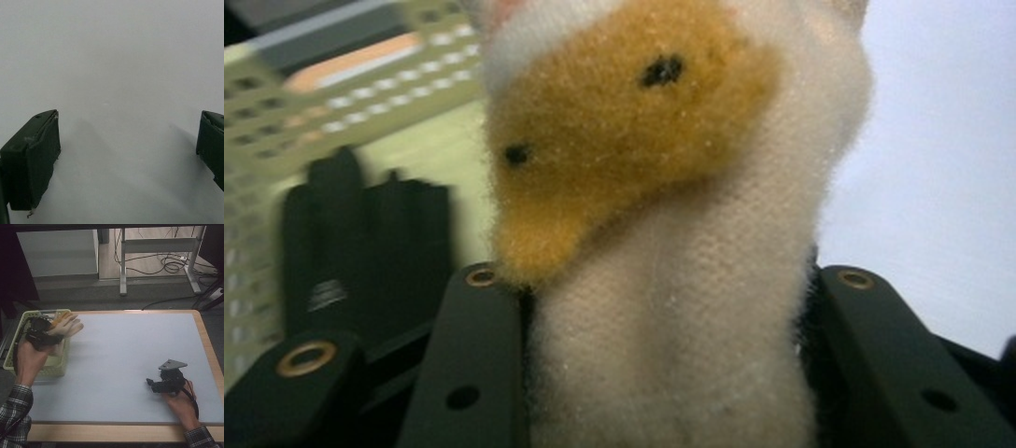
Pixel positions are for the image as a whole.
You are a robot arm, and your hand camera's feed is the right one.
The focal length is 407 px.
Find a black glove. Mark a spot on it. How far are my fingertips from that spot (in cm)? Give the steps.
Where the fingertips would meet: pixel (656, 231), depth ≈ 11.2 cm
Black glove: pixel (364, 232), depth ≈ 22.5 cm
Ahead = object depth - fingertip depth = 22.5 - 11.2 = 11.3 cm
Right of the fingertips ≈ -15.2 cm
Down from the fingertips ≈ 0.3 cm
Total distance = √(ahead² + right² + down²) = √(11.3² + (-15.2)² + 0.3²) = 18.9 cm
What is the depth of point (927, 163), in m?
0.262
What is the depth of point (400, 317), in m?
0.206
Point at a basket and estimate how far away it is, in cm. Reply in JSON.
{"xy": [364, 85], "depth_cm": 24.8}
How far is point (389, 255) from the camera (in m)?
0.219
